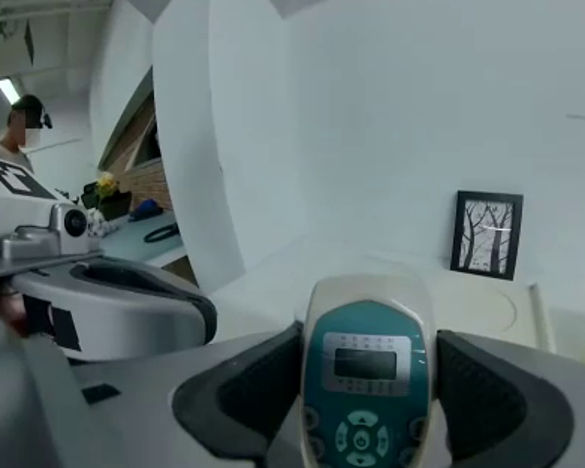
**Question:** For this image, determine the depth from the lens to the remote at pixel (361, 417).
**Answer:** 8.2 centimeters

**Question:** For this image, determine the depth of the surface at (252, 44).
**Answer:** 42.0 centimeters

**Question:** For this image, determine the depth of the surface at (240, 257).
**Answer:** 51.2 centimeters

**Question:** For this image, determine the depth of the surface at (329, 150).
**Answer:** 48.3 centimeters

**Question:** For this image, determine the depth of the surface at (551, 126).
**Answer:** 17.1 centimeters

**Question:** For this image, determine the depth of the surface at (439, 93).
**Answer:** 28.5 centimeters

